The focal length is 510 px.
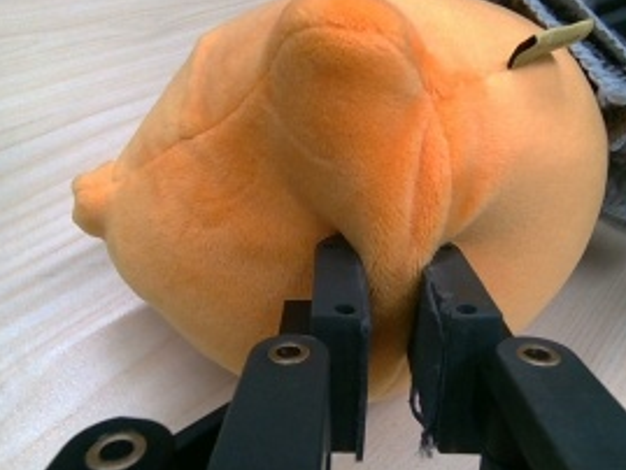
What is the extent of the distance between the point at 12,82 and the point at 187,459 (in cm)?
23.3

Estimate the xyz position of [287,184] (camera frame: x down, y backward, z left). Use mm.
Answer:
(-9, -97, 5)

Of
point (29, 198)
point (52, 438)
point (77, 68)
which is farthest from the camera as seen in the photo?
point (77, 68)

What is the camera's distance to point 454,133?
9.1 cm

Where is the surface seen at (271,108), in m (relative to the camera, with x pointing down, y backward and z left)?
(-0.023, -0.092, 0.007)

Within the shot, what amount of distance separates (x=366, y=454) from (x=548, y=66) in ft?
0.385

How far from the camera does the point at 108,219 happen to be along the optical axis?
0.447 ft

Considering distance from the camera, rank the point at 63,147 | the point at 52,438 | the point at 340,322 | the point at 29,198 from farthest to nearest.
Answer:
the point at 63,147 → the point at 29,198 → the point at 52,438 → the point at 340,322

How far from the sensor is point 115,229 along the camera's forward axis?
13.1 centimetres

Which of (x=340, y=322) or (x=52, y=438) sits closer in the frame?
(x=340, y=322)

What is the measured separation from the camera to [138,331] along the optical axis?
0.547 feet

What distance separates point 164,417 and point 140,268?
5.3 centimetres

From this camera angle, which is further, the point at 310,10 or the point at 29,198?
the point at 29,198

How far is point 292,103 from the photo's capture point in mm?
88

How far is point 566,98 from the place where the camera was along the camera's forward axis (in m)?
0.103

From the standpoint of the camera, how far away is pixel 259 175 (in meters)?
0.099

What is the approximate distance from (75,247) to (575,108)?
0.164 meters

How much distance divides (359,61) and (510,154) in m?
0.035

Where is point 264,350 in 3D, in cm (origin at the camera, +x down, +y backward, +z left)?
(1.7, -7.3, 0.7)

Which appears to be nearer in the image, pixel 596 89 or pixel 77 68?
pixel 596 89

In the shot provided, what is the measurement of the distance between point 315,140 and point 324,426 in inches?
1.94

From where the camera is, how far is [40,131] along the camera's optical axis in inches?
8.68

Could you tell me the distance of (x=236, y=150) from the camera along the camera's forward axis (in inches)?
3.90
